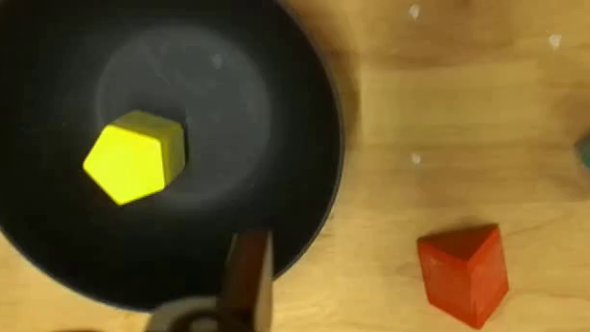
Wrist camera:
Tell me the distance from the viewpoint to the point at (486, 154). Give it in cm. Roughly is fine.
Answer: Depth: 37 centimetres.
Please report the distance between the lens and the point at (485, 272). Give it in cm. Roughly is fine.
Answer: 36 centimetres, roughly.
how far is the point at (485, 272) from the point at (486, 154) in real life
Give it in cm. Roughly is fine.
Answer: approx 6 centimetres
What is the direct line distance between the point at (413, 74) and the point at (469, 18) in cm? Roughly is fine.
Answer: Roughly 4 centimetres.
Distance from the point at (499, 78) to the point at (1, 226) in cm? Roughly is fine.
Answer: That's roughly 25 centimetres.
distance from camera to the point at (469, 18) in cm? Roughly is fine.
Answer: The point at (469, 18) sits about 35 centimetres away.
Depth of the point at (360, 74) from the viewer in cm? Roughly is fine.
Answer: It's about 37 centimetres away.
